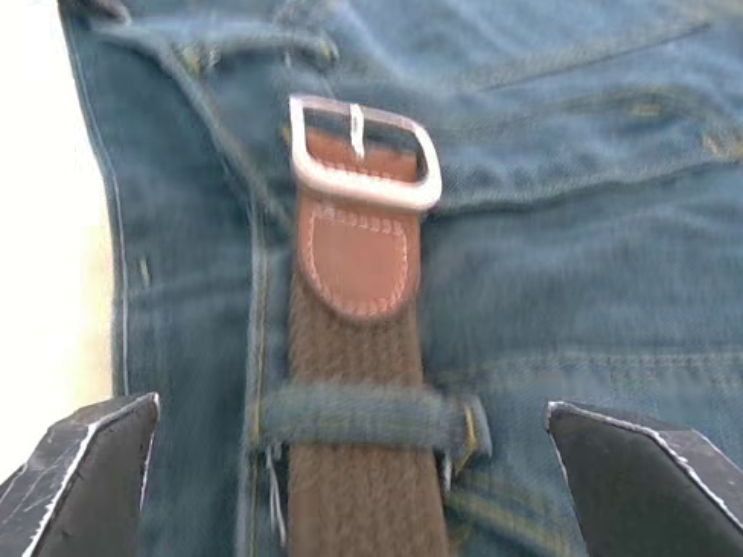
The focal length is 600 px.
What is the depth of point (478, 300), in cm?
16.2
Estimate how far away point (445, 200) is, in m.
0.18
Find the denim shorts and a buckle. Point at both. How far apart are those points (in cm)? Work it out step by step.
Denim shorts: pixel (614, 233), depth ≈ 17.6 cm
Buckle: pixel (390, 194), depth ≈ 16.1 cm
Difference in the image plane ≈ 6.8 cm
Depth difference = 17.6 - 16.1 = 1.5 cm
Straight-line distance = √(difference in the image plane² + depth difference²) = √(6.8² + 1.5²) = 7.0 cm
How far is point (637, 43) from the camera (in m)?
0.24
